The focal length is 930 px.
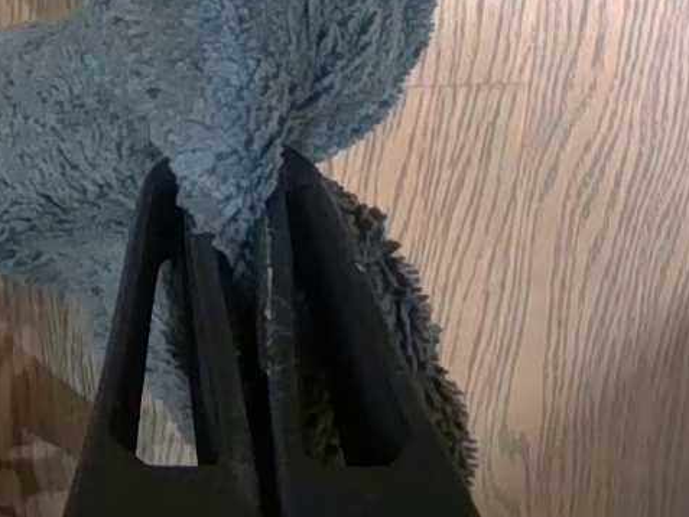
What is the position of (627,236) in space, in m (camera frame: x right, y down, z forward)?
(0.148, -0.012, 0.542)

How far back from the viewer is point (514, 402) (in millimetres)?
588

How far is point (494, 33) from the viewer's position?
1.560 ft

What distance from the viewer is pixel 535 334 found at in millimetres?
566

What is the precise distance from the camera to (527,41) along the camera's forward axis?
48.0 cm

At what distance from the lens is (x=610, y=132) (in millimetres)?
510

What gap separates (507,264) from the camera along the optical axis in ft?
1.775

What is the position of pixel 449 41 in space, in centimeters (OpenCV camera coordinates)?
(4.9, -10.7, 47.2)

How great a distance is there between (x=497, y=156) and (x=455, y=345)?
0.118 m

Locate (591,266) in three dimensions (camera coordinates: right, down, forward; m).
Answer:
(0.131, 0.004, 0.548)

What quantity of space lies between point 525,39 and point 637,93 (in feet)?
0.218

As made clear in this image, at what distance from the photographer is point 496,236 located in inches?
20.89

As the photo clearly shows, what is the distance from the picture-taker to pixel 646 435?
610 millimetres

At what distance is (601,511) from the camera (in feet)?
2.089
